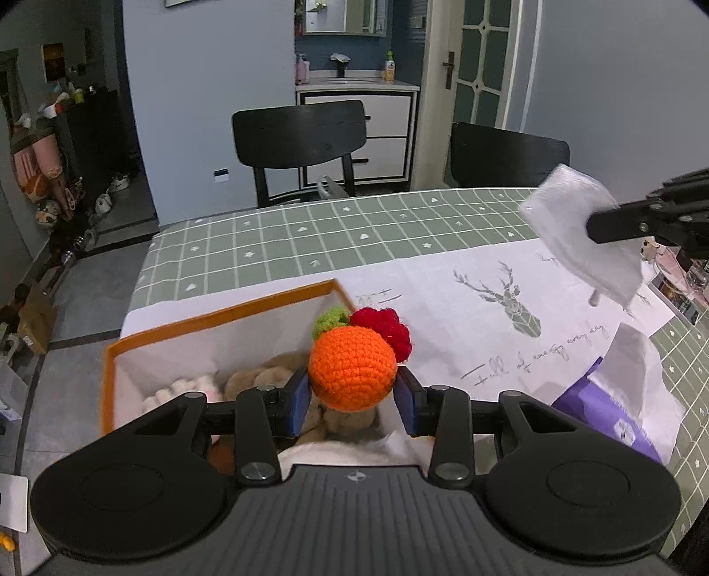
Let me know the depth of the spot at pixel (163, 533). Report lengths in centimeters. 3.8cm.
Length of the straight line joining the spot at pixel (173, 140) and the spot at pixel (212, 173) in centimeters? 32.9cm.
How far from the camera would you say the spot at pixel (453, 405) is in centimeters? 9.1cm.
